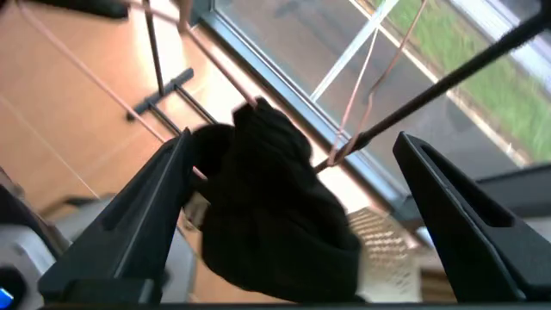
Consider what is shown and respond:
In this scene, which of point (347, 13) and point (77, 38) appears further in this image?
point (77, 38)

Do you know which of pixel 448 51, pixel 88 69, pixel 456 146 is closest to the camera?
pixel 448 51

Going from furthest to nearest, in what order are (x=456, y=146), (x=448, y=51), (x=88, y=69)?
(x=88, y=69)
(x=456, y=146)
(x=448, y=51)

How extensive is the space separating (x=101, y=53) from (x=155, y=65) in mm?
464

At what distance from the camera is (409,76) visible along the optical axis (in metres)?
1.023

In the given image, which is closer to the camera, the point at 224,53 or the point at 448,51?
the point at 448,51

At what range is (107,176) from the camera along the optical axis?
3.864 feet

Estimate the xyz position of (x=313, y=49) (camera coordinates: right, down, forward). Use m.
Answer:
(0.185, -0.474, 1.247)

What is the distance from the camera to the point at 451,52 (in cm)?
87.2

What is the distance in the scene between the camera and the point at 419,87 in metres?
1.028

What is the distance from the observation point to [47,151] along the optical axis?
1.145 meters

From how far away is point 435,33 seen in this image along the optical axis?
0.868 m

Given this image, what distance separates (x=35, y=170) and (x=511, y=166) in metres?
1.816

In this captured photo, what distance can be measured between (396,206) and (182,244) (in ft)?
3.524

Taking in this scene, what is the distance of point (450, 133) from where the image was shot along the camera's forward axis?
106.4cm

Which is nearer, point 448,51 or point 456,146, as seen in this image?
point 448,51

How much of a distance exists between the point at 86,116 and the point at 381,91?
4.240 feet

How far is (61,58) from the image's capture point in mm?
1269

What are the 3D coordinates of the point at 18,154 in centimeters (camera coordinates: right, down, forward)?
(-103.5, -0.1, 111.4)

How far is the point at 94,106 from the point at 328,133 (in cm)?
113.2

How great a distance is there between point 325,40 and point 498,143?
2.473 feet

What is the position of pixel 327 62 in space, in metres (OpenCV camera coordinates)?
(0.247, -0.416, 1.248)

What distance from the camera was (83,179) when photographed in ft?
3.771
